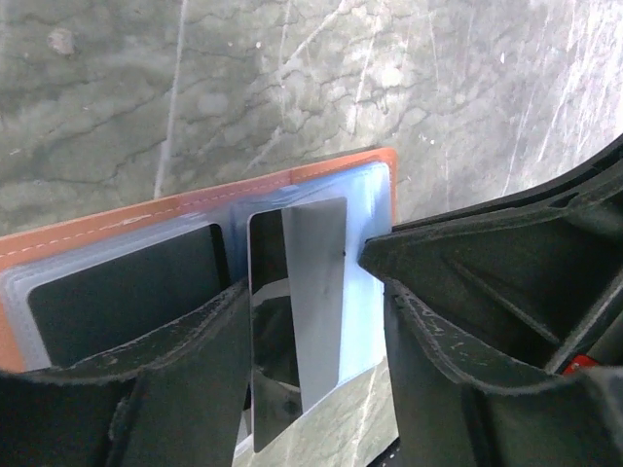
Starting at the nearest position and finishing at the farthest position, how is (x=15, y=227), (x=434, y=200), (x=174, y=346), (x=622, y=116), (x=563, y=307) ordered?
(x=174, y=346), (x=15, y=227), (x=563, y=307), (x=434, y=200), (x=622, y=116)

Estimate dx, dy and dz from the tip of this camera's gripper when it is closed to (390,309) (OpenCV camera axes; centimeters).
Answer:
(2.2, 0.5, -2.1)

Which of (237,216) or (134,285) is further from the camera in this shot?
(237,216)

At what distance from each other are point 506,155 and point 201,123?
0.212m

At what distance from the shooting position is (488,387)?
52 millimetres

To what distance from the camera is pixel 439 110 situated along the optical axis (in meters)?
0.209

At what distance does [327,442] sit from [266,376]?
0.255 ft

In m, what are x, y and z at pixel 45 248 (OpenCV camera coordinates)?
(-0.068, 0.004, 0.110)

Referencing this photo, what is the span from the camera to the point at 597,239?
124 millimetres

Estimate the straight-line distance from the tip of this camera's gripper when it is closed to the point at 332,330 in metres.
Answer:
0.037

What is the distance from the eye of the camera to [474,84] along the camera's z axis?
224 mm

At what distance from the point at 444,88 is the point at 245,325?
0.153m

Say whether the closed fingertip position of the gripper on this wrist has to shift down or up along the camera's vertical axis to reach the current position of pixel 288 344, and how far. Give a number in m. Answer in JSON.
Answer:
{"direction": "down", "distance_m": 0.024}

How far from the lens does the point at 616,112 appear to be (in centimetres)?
40.3

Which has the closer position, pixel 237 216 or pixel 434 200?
pixel 237 216

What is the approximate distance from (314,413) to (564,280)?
4.93 inches

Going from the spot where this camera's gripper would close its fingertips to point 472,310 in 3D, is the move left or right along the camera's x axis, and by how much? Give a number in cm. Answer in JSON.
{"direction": "right", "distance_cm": 5.6}

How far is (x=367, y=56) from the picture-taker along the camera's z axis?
0.557ft

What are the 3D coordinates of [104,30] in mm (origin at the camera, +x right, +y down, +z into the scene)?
(-53, -52, 110)

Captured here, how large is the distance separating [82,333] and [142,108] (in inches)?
2.47

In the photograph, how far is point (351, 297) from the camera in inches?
7.15

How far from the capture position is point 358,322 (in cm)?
18.9

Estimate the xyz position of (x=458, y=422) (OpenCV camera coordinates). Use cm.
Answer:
(2.2, 2.8, 6.0)

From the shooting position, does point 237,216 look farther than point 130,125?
Yes

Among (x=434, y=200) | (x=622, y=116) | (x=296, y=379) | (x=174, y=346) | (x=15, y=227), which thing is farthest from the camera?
(x=622, y=116)

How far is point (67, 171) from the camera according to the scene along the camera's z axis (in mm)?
112

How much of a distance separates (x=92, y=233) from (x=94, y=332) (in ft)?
0.087
